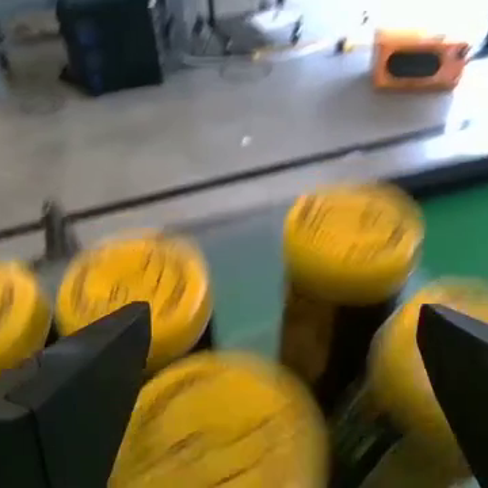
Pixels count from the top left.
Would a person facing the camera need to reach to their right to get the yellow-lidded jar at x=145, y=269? yes
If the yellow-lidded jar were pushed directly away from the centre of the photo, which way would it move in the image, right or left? left
